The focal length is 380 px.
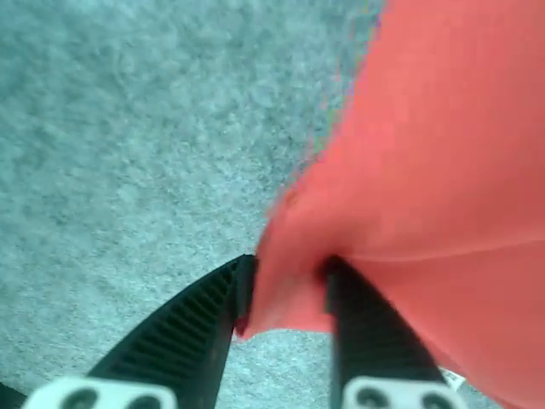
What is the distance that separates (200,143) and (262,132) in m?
0.020

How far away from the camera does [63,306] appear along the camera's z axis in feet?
0.570

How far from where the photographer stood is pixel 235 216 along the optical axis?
13.3 cm

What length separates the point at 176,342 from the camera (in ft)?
0.295

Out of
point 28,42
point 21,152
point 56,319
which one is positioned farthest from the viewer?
point 56,319

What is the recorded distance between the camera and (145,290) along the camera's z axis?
0.161m

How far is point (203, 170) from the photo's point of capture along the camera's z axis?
0.122m

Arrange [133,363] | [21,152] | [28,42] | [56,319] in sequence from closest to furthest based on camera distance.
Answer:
[133,363], [28,42], [21,152], [56,319]

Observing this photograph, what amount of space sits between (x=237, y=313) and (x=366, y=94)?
7.6cm

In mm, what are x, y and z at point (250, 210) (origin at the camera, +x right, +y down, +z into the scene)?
(-10, 2, 130)

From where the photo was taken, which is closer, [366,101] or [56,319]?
[366,101]

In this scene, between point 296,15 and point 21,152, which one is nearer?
point 296,15

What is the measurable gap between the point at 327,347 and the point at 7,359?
0.175 metres

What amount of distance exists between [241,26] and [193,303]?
0.073 meters

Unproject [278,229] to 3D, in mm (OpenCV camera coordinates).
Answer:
(-1, 8, 128)

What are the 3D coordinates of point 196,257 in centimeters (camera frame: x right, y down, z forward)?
(-3.2, 2.0, 14.7)

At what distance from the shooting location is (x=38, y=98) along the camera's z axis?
113 mm

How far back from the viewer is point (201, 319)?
0.099 metres

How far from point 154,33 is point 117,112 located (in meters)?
0.027

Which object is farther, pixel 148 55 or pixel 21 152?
pixel 21 152

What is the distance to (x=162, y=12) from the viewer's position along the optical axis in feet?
0.312

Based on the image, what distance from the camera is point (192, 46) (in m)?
0.099
